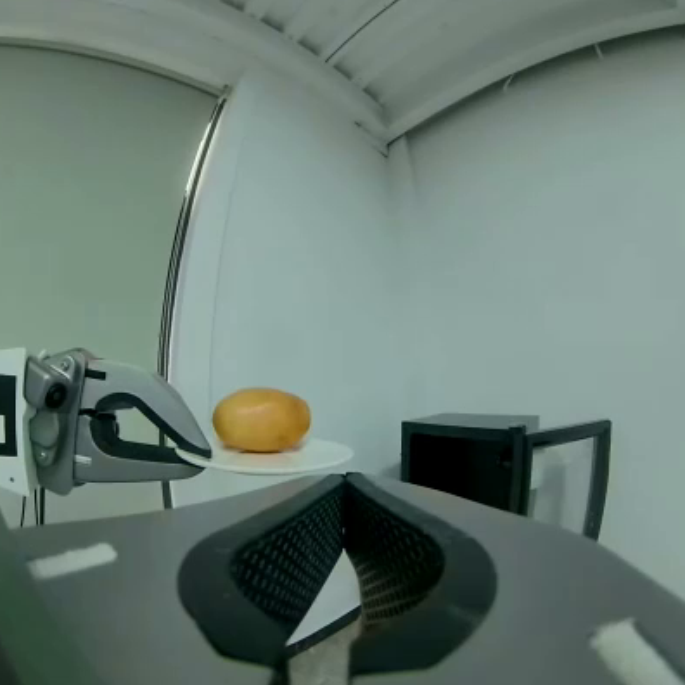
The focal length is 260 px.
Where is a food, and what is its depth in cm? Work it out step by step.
Location: (262, 421)
Endpoints: (213, 420), (310, 420)
Apparent span = 310 - 213 = 97 px
True span ≈ 8.6 cm
Distance = focal length × true span / apparent span = 260 × 8.6 / 97 = 23.1 cm
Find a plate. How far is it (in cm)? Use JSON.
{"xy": [262, 464], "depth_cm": 17.0}
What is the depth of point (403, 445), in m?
0.837
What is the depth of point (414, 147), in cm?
138.4
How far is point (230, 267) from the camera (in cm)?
77.5
